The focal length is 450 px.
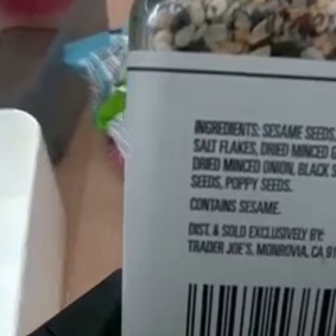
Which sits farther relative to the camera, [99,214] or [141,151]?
[99,214]

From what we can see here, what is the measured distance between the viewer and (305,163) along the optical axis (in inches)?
2.43

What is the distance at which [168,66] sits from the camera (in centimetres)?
6.1

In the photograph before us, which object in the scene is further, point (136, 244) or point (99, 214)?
point (99, 214)

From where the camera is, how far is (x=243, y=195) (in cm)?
6.3

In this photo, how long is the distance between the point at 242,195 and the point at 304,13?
0.084 feet

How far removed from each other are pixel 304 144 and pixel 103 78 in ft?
0.919

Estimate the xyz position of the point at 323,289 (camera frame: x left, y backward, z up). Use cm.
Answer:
(-2.3, -6.5, -1.8)

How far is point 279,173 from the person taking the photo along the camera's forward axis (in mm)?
62

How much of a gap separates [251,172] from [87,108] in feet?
1.118

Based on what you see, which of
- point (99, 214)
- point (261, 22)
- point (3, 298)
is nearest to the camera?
point (261, 22)

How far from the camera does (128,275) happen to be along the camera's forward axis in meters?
0.067

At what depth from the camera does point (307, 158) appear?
6.2 cm

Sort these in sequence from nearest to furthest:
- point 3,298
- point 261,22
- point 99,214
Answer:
1. point 261,22
2. point 3,298
3. point 99,214

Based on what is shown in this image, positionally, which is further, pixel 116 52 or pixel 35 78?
pixel 116 52

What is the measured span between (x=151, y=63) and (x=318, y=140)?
0.082ft

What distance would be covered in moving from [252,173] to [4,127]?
249 mm

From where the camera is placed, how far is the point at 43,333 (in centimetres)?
7.0

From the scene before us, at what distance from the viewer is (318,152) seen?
6.2 cm

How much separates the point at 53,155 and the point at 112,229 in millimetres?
78

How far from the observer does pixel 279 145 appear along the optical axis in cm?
6.2

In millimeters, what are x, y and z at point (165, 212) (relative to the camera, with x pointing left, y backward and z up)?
(0, -64, -6)

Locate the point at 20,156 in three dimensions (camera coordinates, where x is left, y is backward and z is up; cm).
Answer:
(9.7, -30.1, 0.7)
